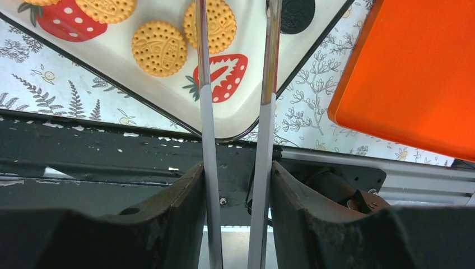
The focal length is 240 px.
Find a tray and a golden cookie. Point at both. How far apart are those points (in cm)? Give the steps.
Tray: pixel (103, 53), depth ≈ 21.7 cm
Golden cookie: pixel (159, 43), depth ≈ 21.4 cm
Difference in the image plane ≈ 5.2 cm
Depth difference = 21.7 - 21.4 = 0.3 cm
Distance = sqrt(difference in the image plane^2 + depth difference^2) = sqrt(5.2^2 + 0.3^2) = 5.2 cm
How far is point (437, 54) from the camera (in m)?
0.294
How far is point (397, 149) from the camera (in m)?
0.345
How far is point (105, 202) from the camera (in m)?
0.274
